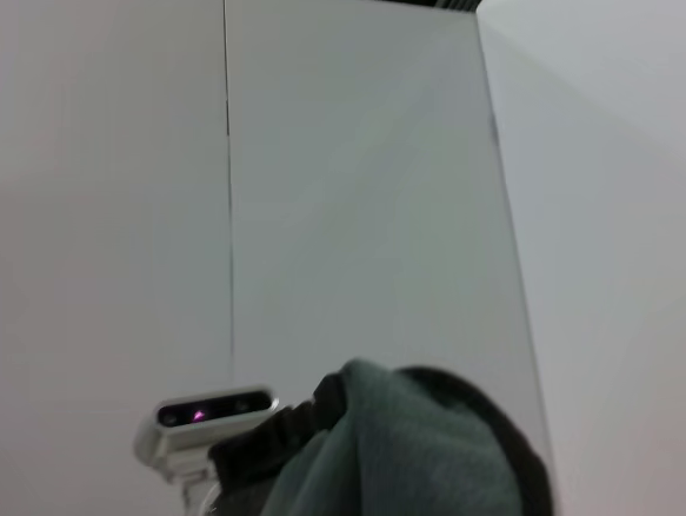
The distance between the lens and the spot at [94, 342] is 75.6 centimetres.
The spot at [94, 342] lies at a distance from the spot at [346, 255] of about 30.8 centimetres.
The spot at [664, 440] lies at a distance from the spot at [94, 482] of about 58.0 centimetres.
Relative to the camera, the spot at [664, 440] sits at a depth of 74.1 centimetres.
